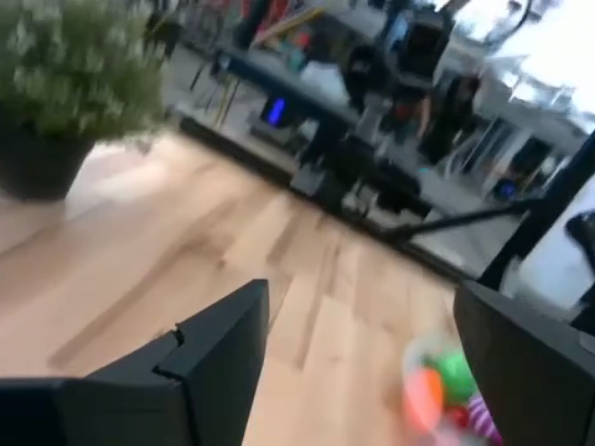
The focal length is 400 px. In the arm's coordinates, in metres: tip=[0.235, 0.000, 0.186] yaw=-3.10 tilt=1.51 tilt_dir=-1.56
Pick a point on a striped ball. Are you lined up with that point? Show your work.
Striped ball: pixel (481, 425)
Where the gripper would land, going straight down: below the picture
Offset right in the picture ~ 0.228 m
Offset up in the picture ~ 0.161 m
Picture right, in the arm's axes = (cos(yaw), sin(yaw)) = (cos(-3.10), sin(-3.10)) = (-0.999, -0.042)
Picture up, in the arm's axes = (-sin(yaw), cos(yaw)) = (0.042, -0.999)
Move = offset right * picture right + offset up * picture up = 0.228 * (-0.999, -0.042) + 0.161 * (0.042, -0.999) = (-0.221, -0.170) m
Target = tip + move = (0.235, 0.000) + (-0.221, -0.170) = (0.014, -0.170) m
Length of the move = sqrt((-0.221)**2 + (-0.170)**2) = 0.279 m
Lined up (within 0.02 m)? 0.279 >= 0.02, so no
